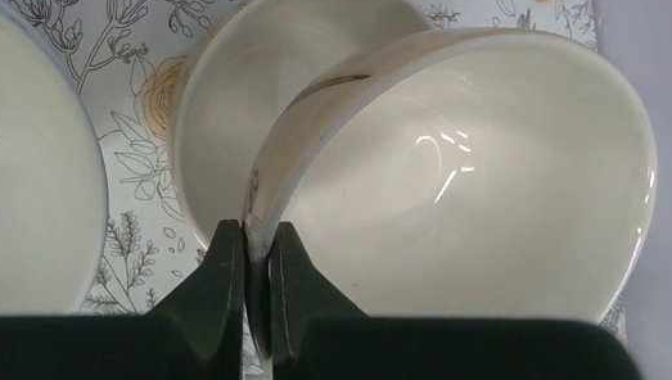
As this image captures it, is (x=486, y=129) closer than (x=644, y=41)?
Yes

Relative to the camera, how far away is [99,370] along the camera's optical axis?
31mm

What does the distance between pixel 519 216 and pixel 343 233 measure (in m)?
0.057

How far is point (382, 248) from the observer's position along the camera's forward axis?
0.190 metres

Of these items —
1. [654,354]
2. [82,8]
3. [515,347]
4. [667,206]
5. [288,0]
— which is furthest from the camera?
[654,354]

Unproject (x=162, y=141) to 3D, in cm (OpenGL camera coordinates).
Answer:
(-7.3, 2.0, -22.7)

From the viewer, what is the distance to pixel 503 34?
0.126 m

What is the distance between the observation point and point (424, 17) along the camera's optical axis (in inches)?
9.59

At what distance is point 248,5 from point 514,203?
0.123 meters

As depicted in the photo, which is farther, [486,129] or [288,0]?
[288,0]

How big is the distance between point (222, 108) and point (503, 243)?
116 millimetres

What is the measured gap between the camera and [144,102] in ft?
0.712

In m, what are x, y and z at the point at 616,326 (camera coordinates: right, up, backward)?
(0.221, -0.108, -0.475)

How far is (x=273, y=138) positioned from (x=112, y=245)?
0.426 feet

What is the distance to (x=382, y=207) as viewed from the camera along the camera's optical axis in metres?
0.189

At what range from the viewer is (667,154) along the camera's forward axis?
36.1 cm

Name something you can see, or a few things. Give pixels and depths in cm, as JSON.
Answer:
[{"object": "cream bowl", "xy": [483, 172], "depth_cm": 18.8}]

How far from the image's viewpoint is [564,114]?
0.537ft
